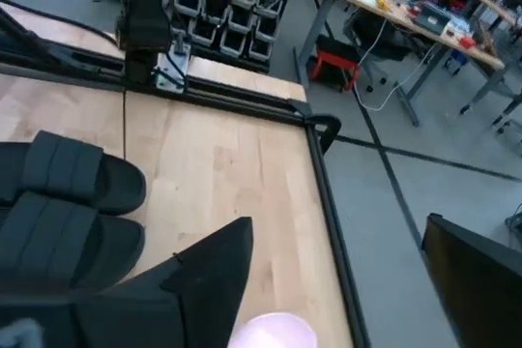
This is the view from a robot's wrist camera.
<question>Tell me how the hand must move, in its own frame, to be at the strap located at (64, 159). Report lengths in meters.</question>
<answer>left 0.286m, down 0.050m, forward 0.236m</answer>
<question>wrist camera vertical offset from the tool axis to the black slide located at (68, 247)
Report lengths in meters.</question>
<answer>down 0.123m</answer>
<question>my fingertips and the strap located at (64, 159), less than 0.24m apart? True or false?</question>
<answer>false</answer>
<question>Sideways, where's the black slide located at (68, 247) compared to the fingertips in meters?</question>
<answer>left 0.254m</answer>
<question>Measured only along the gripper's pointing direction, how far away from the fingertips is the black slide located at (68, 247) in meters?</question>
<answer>approximately 0.171m</answer>
